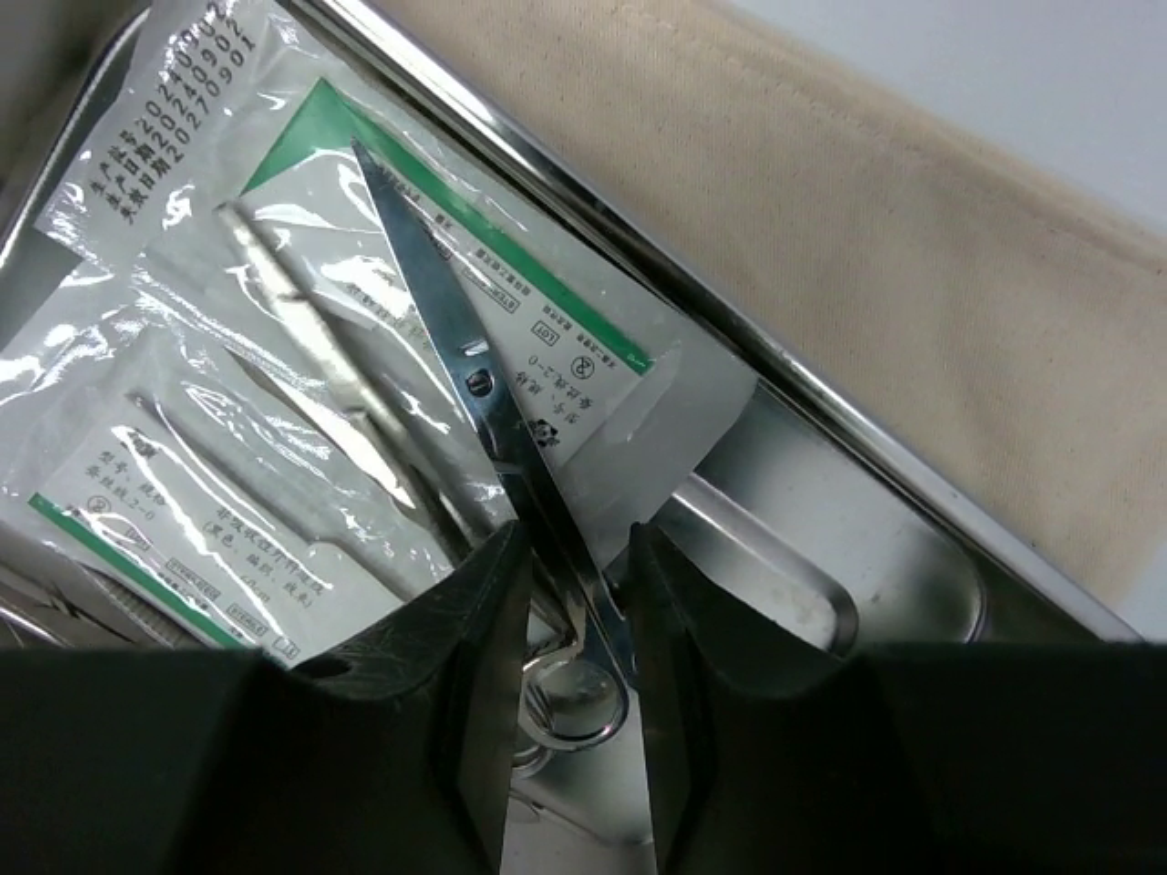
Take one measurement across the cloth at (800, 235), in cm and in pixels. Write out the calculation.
Physical span ≈ 4.6 cm
Opposite edges: (743, 308), (905, 105)
Span in the image = √((905 - 743)² + (308 - 105)²) = 260 px
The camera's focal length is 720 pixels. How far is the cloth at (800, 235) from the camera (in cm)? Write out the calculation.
Depth = focal length × physical span / span in the image = 720 × 4.6 / 260 = 12.7 cm
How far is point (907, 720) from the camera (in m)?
0.031
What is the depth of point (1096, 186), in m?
0.137
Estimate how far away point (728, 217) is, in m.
0.134
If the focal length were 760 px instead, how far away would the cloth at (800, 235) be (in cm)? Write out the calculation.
Depth = focal length × physical span / span in the image = 760 × 4.6 / 260 = 13.4 cm
